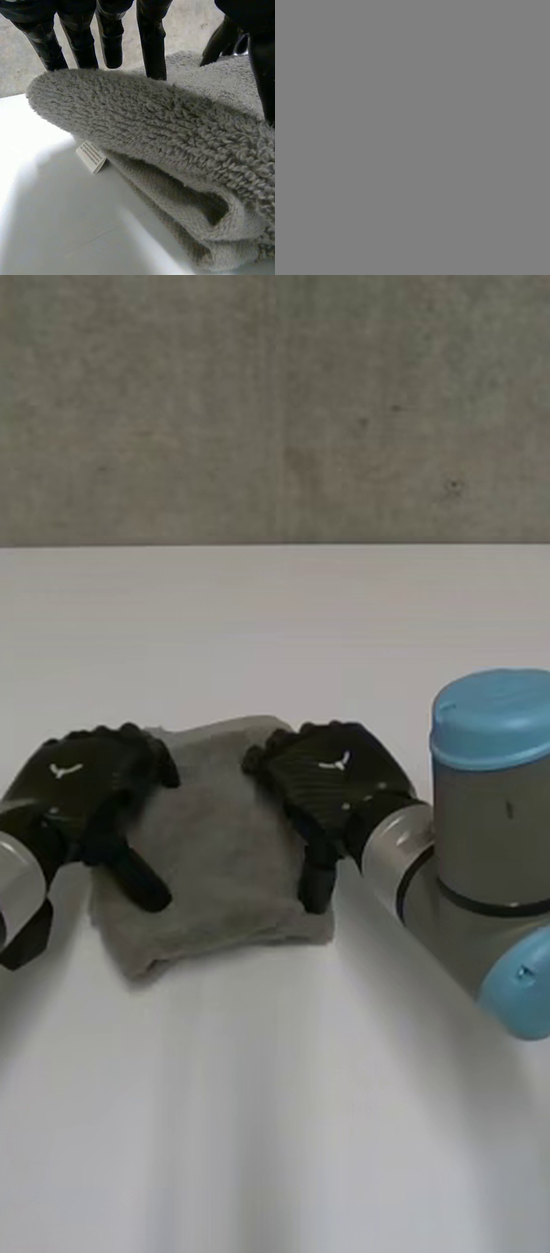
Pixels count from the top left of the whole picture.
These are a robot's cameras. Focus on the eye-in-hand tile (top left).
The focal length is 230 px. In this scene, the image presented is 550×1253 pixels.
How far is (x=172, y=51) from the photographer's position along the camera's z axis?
27.84 inches

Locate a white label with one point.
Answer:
[92, 156]

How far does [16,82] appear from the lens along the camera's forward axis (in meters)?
0.55

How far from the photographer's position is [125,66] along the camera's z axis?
65.6 centimetres

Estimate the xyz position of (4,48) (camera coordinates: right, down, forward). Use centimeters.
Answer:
(-29.2, -19.6, 51.7)

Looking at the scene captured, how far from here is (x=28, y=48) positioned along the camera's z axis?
1.761ft

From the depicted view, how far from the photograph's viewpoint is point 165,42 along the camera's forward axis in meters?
0.69

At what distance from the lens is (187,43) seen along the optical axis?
2.378 feet

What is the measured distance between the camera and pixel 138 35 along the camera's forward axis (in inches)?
25.35

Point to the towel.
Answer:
[189,143]

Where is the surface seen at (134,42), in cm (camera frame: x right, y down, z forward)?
(-0.8, -27.1, 64.5)

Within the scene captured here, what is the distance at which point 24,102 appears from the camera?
50.0 centimetres
